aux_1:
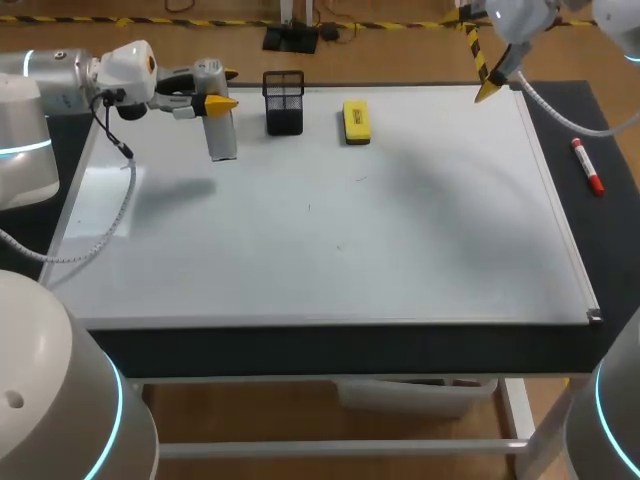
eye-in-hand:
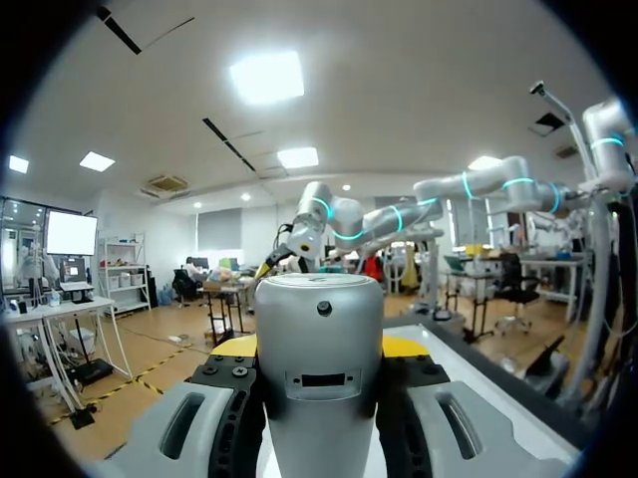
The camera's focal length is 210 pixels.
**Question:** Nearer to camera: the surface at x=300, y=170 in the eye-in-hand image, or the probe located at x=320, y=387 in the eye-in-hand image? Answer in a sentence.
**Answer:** The nearer to the camera, of the surface at x=300, y=170 in the eye-in-hand image and the probe located at x=320, y=387 in the eye-in-hand image, is the probe located at x=320, y=387 in the eye-in-hand image.

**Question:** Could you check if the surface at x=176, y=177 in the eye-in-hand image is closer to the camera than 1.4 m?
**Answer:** no

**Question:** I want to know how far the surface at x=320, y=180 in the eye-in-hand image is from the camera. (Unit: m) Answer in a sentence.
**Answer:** Along the camera's viewing axis, the surface at x=320, y=180 in the eye-in-hand image is 4.13 m out.

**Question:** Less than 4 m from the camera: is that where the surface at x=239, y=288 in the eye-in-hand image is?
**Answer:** yes

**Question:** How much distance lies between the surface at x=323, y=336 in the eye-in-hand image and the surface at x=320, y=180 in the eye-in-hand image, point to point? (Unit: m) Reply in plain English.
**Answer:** Straight-line distance, the surface at x=323, y=336 in the eye-in-hand image to the surface at x=320, y=180 in the eye-in-hand image: 4.29 m.

